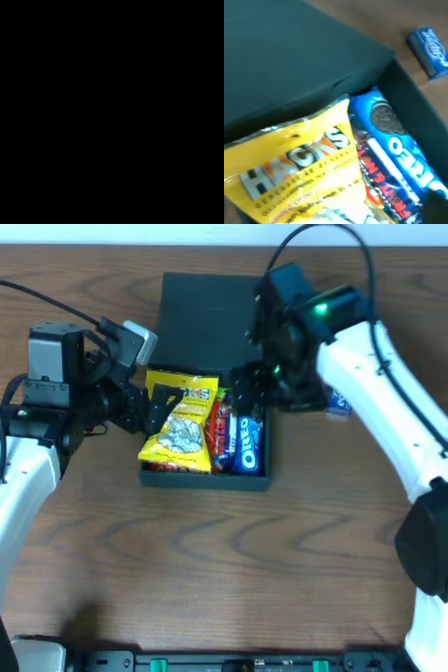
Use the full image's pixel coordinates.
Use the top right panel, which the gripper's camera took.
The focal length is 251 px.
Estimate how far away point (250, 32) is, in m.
0.290
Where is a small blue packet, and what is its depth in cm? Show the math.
Pixel: (432, 50)
Edge pixels: (415, 29), (444, 75)
Apparent size = √((444 - 415)² + (75 - 29)²) = 54 px
True size ≈ 8.0 cm
Distance from the camera = focal length × true size / apparent size = 251 × 8.0 / 54 = 37.2 cm
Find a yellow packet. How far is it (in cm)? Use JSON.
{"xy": [301, 181], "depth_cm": 17.7}
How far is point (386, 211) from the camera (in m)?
0.230
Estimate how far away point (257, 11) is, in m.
0.333
